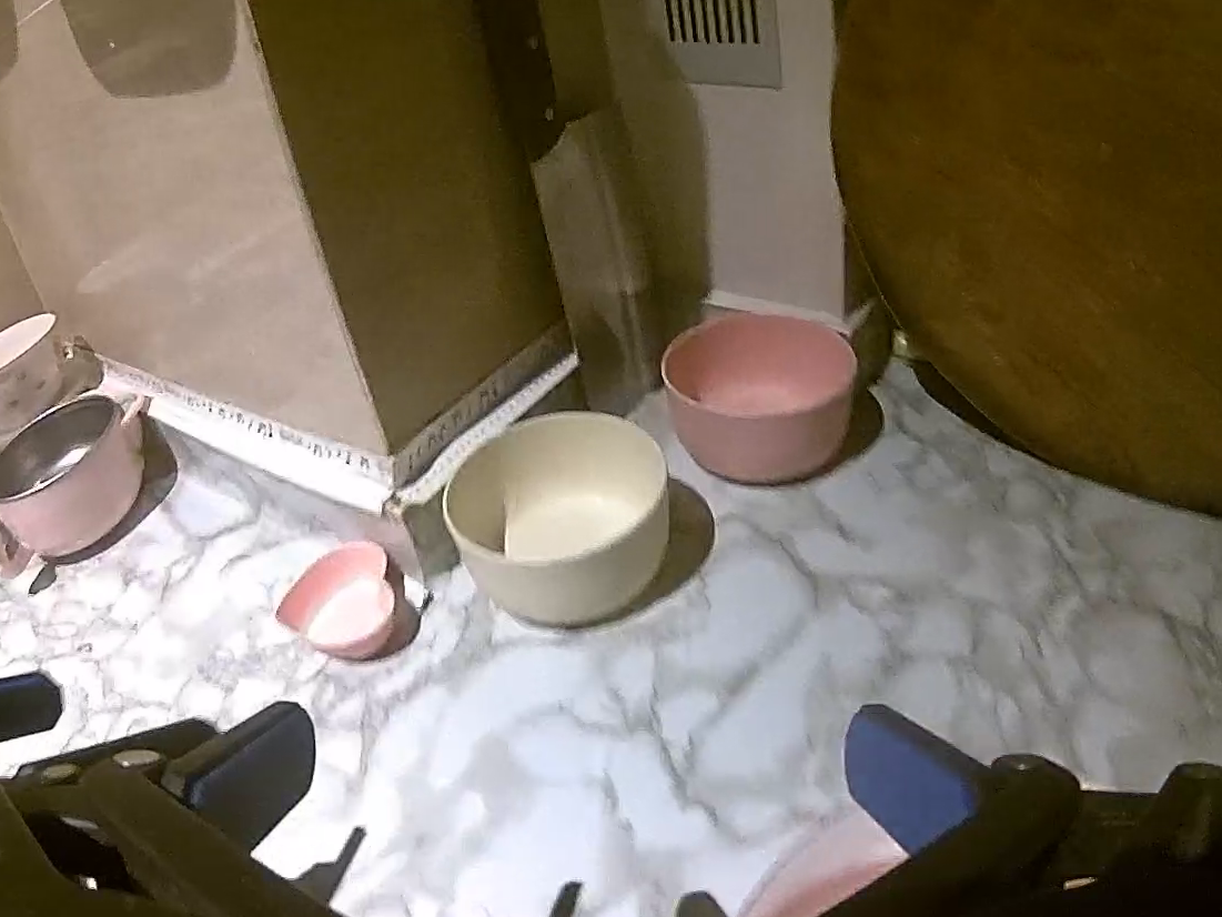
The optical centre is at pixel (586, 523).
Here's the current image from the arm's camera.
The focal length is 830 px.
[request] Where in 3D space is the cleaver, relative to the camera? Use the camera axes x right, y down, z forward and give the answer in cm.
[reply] (-0.9, -19.2, 44.0)
